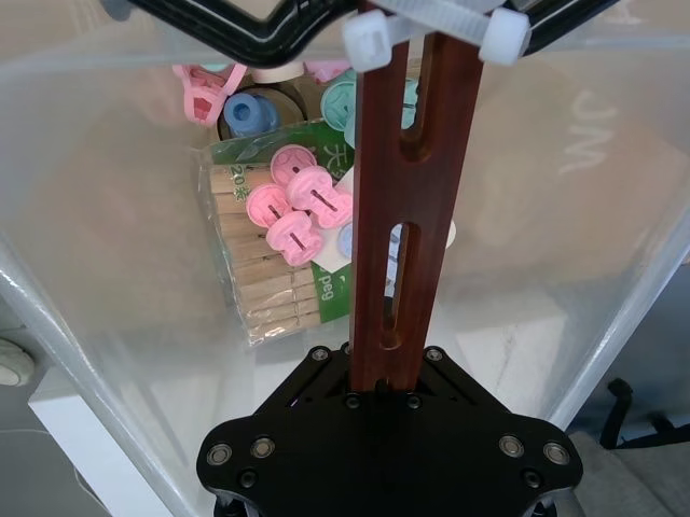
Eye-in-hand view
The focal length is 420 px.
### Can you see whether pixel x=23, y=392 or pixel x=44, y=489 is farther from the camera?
pixel x=44, y=489

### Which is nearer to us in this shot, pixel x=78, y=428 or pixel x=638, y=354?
pixel x=78, y=428

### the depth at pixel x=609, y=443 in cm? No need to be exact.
138 cm

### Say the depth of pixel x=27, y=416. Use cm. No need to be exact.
105 cm

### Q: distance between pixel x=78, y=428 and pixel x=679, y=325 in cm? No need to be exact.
145 cm

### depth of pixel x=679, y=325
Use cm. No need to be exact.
119 cm

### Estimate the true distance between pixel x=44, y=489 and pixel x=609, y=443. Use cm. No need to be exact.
174 cm

